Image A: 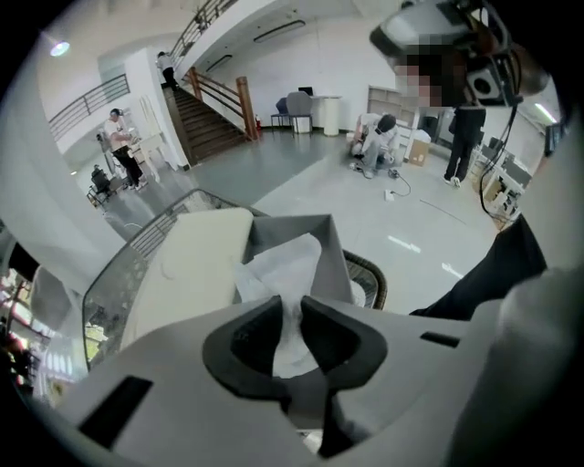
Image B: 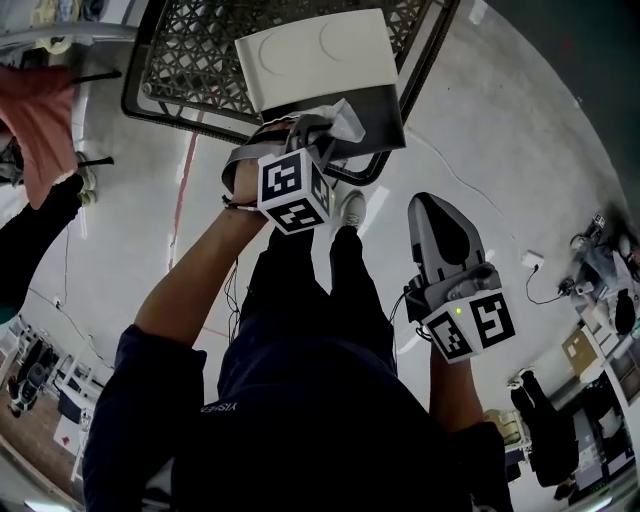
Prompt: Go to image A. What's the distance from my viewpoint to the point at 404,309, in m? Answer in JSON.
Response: {"estimate_m": 0.65}

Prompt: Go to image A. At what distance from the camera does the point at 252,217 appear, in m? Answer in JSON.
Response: {"estimate_m": 0.20}

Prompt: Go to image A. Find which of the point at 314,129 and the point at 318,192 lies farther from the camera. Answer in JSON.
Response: {"estimate": "point at 314,129"}

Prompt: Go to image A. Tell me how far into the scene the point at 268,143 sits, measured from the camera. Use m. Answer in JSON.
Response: {"estimate_m": 2.12}

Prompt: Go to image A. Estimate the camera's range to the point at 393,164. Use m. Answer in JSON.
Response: {"estimate_m": 1.64}

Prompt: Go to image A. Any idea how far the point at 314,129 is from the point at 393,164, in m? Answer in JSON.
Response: {"estimate_m": 1.98}

